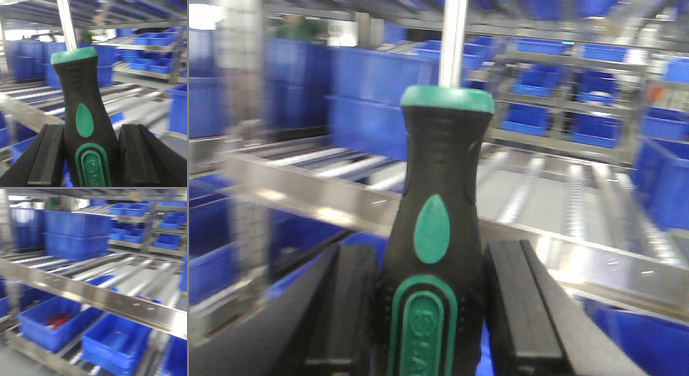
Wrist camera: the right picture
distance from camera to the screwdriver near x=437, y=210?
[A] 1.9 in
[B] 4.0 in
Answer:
[B] 4.0 in
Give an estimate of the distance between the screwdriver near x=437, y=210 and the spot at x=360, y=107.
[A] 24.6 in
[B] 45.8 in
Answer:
[B] 45.8 in
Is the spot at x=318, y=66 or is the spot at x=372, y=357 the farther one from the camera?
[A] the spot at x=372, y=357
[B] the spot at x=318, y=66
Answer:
[B] the spot at x=318, y=66
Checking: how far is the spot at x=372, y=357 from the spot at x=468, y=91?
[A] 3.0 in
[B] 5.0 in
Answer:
[A] 3.0 in
